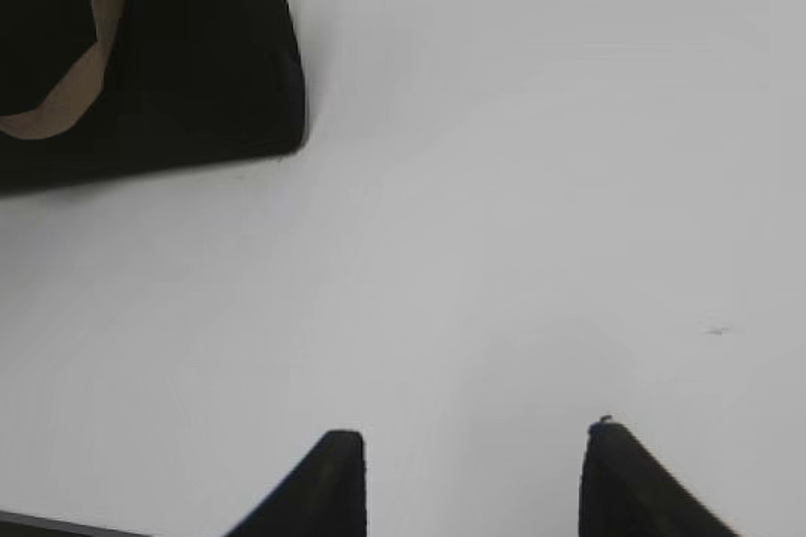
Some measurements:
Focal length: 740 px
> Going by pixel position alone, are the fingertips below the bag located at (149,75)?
Yes.
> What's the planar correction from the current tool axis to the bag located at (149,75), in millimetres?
157 millimetres to the left; 37 millimetres up.
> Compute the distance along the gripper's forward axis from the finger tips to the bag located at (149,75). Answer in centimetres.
29.3 centimetres.
